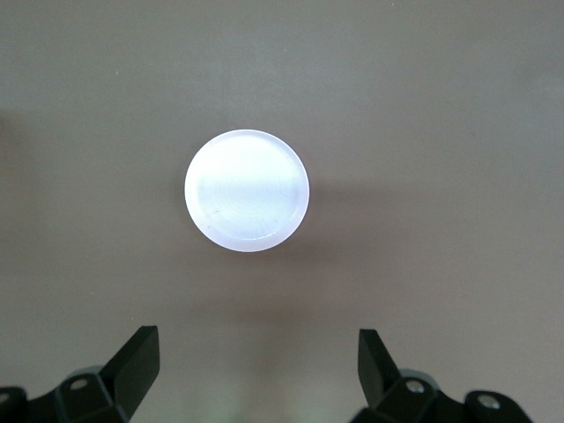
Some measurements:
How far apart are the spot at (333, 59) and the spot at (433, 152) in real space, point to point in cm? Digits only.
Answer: 20.5
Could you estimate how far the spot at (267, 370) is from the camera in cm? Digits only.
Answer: 60.4
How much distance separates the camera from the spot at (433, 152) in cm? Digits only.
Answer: 52.0
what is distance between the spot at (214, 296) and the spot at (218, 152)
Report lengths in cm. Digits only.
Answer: 23.7
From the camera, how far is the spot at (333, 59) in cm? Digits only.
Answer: 48.5
